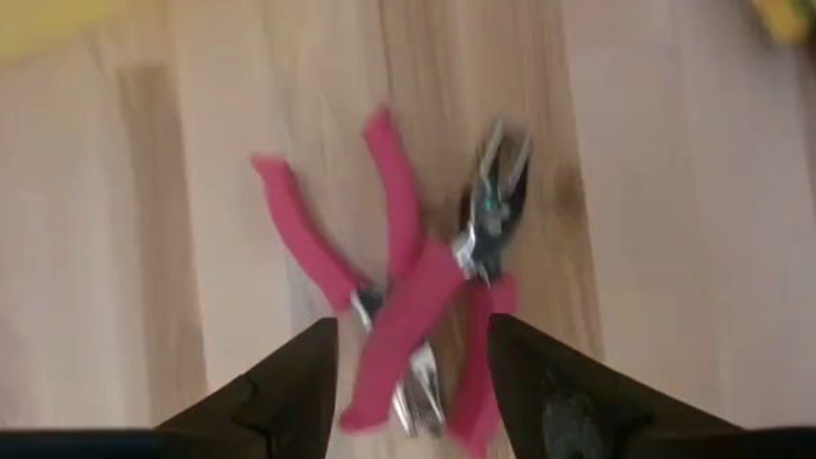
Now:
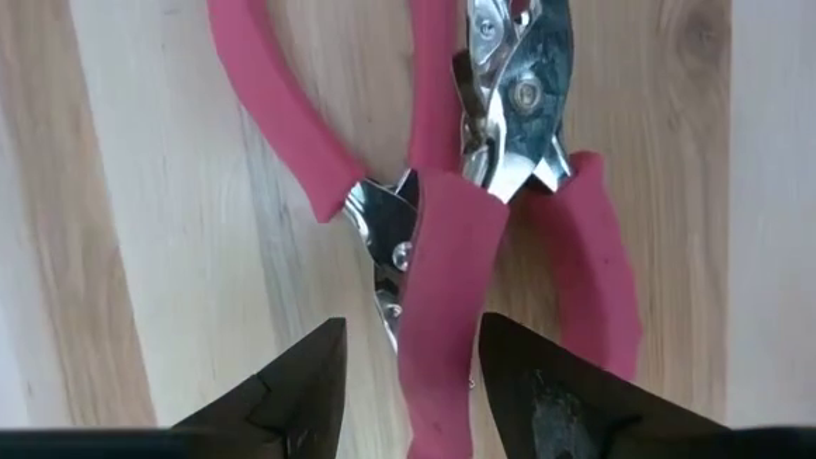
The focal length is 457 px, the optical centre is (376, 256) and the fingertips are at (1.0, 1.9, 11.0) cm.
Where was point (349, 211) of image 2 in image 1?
[352, 305]
